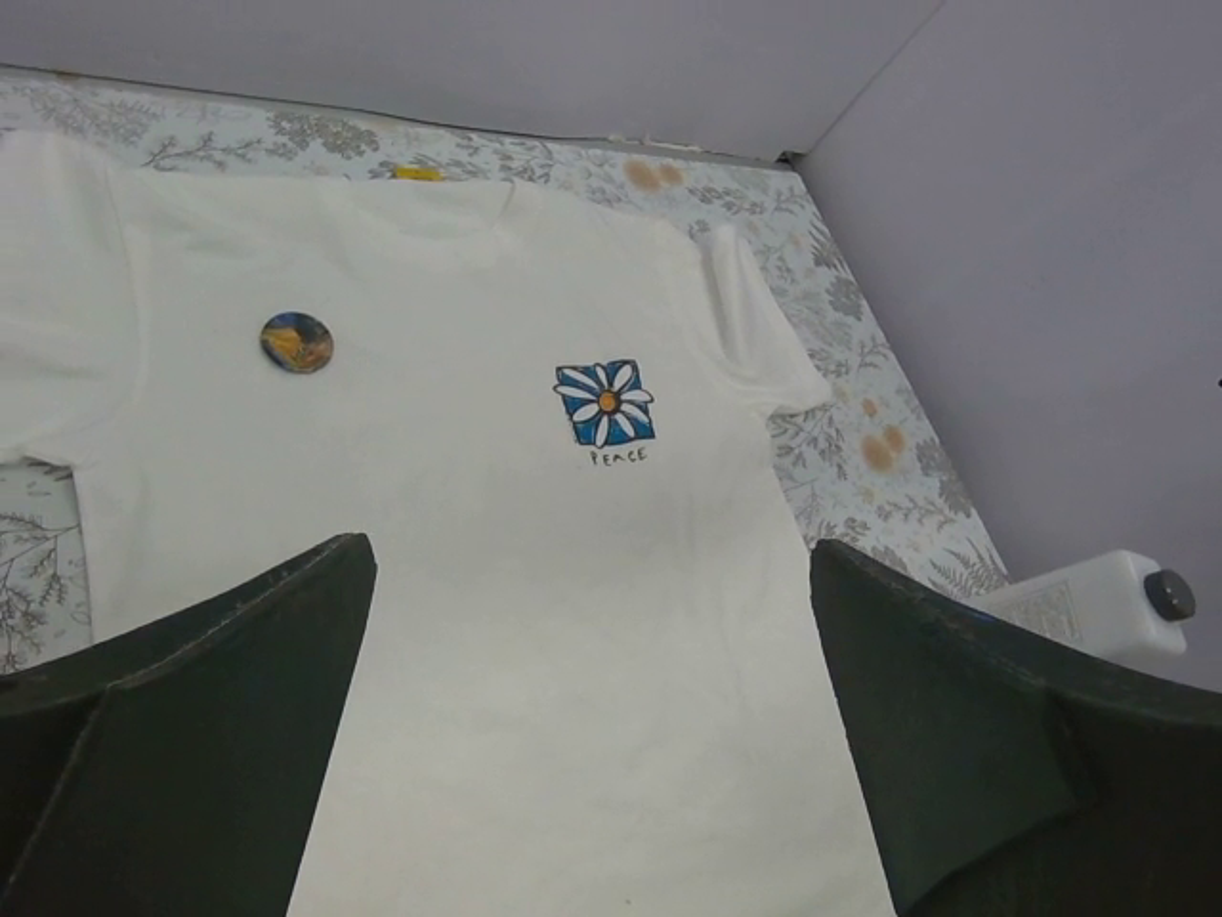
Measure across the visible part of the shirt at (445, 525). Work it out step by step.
True span ≈ 49.3 cm
Opposite edges: (83, 525), (795, 525)
Apparent span = 795 - 83 = 712 px
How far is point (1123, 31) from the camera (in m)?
0.640
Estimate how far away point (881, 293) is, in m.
0.861
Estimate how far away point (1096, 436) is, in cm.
70.0
